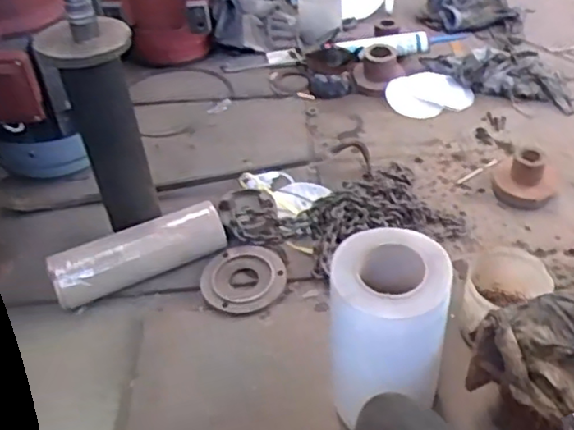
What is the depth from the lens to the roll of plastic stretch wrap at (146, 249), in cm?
106.2
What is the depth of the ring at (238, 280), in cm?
105.8
